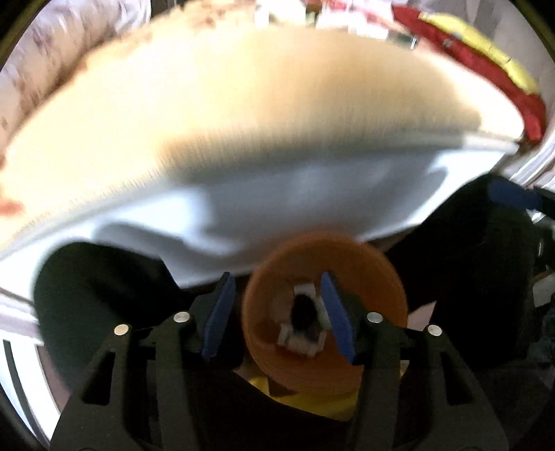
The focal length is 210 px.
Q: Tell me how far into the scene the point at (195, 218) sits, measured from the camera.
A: 8.7 in.
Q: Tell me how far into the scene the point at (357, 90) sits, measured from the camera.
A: 4.2 in.
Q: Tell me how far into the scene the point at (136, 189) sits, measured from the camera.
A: 4.4 in.
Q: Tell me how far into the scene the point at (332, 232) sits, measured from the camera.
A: 15.5 in.
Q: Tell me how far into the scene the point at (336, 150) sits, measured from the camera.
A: 5.7 in.
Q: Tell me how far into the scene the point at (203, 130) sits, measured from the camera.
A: 3.9 in.
